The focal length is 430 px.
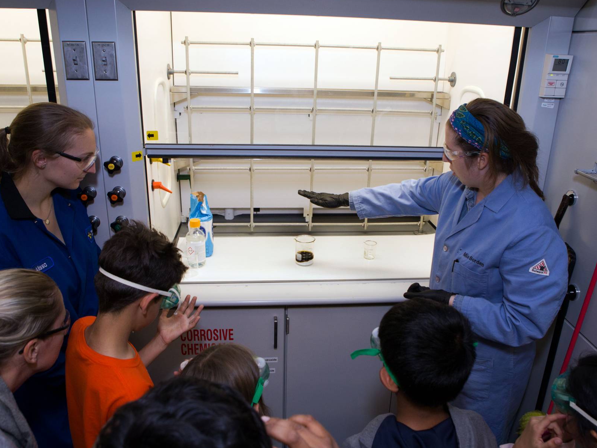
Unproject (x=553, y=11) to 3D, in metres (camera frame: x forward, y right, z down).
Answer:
(1.63, 0.99, -0.82)

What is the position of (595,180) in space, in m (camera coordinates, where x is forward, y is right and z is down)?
(1.48, 1.04, -0.15)

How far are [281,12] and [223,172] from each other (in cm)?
122

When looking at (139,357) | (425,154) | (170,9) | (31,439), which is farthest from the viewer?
(425,154)

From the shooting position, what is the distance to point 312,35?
8.40ft

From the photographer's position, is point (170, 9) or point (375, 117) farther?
point (375, 117)

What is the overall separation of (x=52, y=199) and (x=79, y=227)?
13cm

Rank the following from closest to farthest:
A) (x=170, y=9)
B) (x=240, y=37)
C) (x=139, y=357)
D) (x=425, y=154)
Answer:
(x=139, y=357) → (x=170, y=9) → (x=425, y=154) → (x=240, y=37)

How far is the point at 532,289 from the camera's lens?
1347mm

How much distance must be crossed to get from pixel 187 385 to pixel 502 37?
2.10m

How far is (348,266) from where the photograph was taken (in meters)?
2.09

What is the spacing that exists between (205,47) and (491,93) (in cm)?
163

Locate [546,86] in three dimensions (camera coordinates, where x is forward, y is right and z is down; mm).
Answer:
(1696, 994, -550)

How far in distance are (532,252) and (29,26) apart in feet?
9.26

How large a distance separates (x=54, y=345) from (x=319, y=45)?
81.4 inches

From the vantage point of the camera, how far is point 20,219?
1378mm

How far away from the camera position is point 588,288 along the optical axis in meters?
1.59

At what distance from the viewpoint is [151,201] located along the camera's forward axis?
6.54 ft

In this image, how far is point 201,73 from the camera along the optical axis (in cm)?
255

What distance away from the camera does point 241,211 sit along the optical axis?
271 centimetres

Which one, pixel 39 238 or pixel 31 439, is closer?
pixel 31 439

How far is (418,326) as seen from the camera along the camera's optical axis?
0.98 m

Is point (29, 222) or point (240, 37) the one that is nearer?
point (29, 222)
